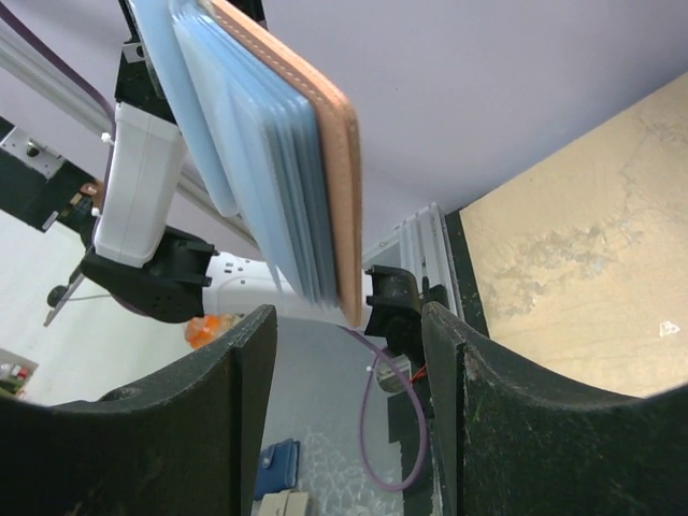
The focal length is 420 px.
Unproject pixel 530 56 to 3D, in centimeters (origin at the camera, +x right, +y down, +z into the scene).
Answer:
(25.2, -29.1, 58.6)

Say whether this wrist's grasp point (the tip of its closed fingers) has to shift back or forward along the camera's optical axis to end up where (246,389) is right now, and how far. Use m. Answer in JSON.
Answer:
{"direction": "back", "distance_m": 0.046}

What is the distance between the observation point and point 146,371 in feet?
8.57

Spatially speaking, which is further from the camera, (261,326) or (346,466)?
(346,466)

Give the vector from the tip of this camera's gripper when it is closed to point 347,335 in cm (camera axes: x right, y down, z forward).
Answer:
(-0.5, 11.3, 60.7)

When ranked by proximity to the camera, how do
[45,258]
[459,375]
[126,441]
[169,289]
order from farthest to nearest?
[45,258] > [169,289] > [459,375] > [126,441]

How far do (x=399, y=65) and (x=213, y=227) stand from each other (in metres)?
0.44

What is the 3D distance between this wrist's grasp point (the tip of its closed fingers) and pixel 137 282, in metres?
0.36

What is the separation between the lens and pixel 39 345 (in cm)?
228.4

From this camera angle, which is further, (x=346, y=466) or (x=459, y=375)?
(x=346, y=466)

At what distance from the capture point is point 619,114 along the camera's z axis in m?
0.60

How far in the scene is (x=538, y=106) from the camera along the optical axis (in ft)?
2.08

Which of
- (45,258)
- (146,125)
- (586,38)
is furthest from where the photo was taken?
(45,258)

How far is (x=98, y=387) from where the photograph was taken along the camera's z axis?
240.3cm

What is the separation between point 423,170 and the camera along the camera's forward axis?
737 millimetres

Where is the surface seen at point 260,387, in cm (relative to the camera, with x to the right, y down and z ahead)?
(-2.6, 3.5, 11.9)

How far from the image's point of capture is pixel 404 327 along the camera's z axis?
51.6 centimetres

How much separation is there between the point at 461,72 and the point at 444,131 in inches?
3.76

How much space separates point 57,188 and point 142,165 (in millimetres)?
884

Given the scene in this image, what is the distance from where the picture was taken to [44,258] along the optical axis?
242.3cm

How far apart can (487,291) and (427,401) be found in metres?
0.17

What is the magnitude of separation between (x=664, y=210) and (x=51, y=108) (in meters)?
1.05

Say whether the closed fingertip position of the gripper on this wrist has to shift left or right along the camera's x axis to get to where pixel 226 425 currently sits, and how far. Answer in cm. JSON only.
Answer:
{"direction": "left", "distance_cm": 2.5}

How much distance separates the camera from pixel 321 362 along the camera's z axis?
0.77 meters

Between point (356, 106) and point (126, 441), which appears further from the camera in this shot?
point (356, 106)

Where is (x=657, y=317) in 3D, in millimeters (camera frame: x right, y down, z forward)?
(308, 54, 419)

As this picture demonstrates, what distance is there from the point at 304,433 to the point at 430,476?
0.26m
